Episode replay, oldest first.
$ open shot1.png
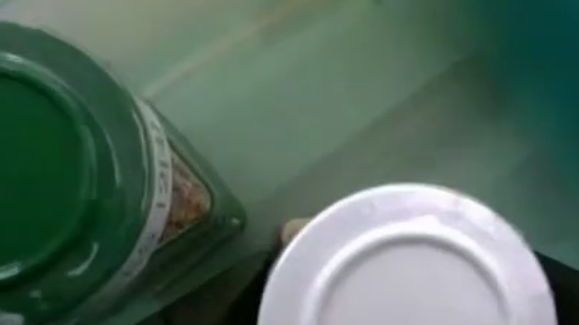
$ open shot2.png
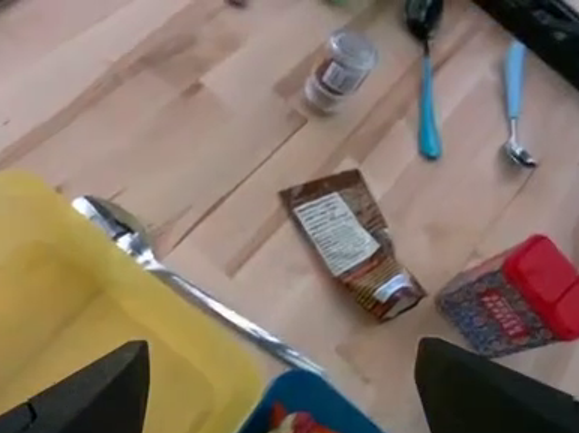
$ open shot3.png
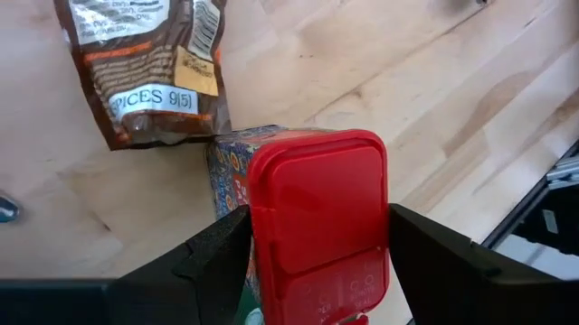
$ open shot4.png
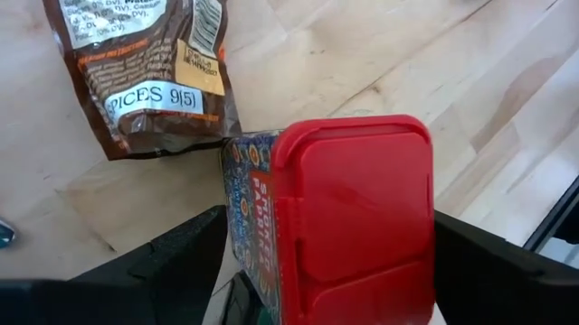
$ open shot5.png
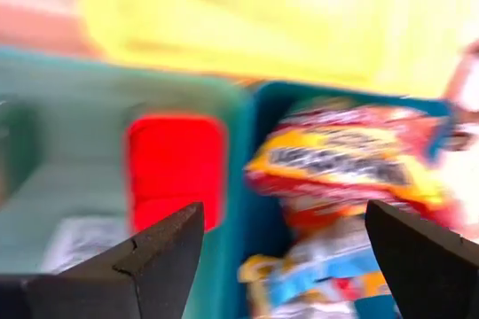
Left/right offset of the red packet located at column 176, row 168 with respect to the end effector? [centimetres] left by 5.2 centimetres
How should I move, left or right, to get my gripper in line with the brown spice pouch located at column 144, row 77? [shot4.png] left
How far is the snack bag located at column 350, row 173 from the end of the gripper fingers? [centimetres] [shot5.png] 8.0 centimetres
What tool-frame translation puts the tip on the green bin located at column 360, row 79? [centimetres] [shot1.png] left by 0.6 centimetres / up by 3.1 centimetres / forward by 8.9 centimetres
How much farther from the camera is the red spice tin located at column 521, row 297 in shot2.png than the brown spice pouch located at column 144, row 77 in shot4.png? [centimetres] 21.8 centimetres
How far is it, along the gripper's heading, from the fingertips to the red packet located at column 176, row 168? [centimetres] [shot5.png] 3.7 centimetres
